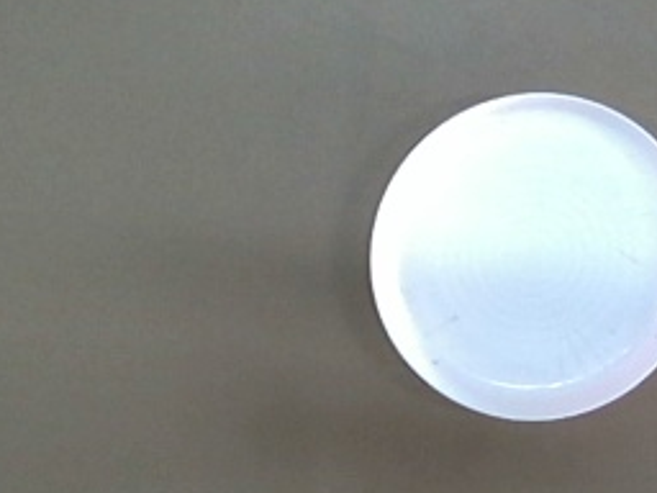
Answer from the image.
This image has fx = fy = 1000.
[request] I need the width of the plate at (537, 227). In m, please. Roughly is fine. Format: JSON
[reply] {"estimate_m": 0.18}
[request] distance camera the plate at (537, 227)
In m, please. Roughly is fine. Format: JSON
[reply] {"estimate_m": 0.56}
